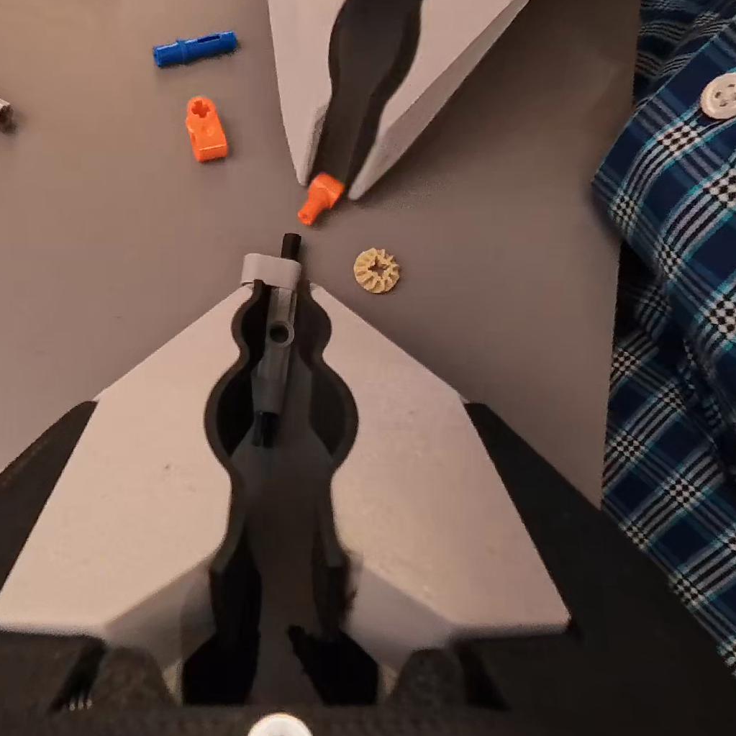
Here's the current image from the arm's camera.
Operator: Depth to the spot at pixel [475, 134], please. (in centimetres)
Robot: 18.4 cm
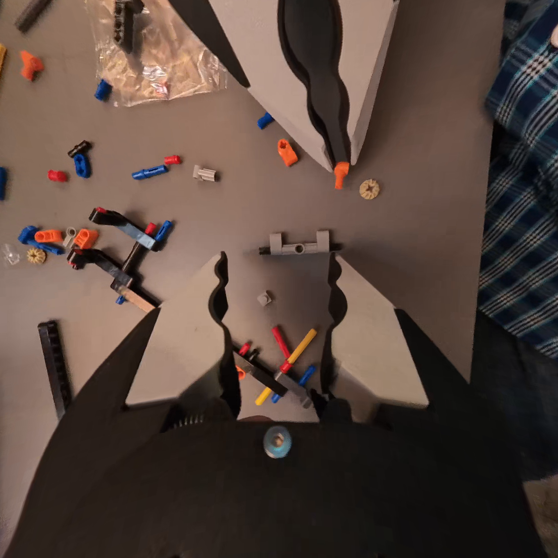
Operator: Depth to the spot at pixel [427, 144], please. (in centimetres)
Robot: 15.3 cm
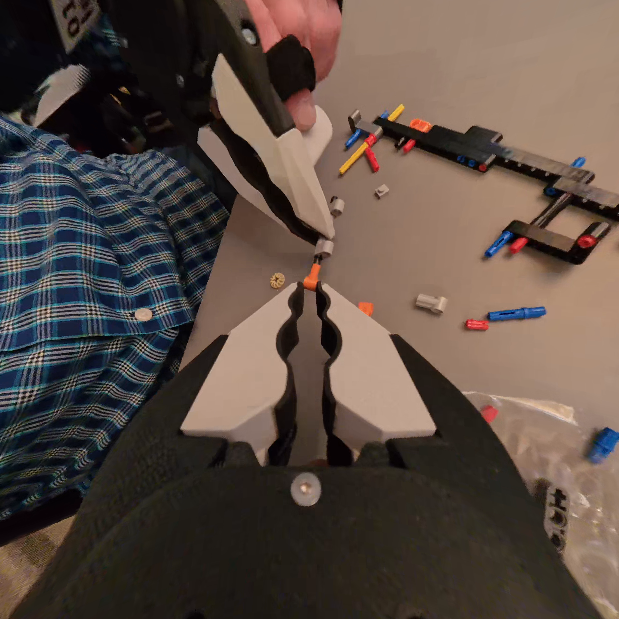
Operator: Depth to the spot at pixel [571, 47], please. (in centimetres)
Robot: 17.4 cm
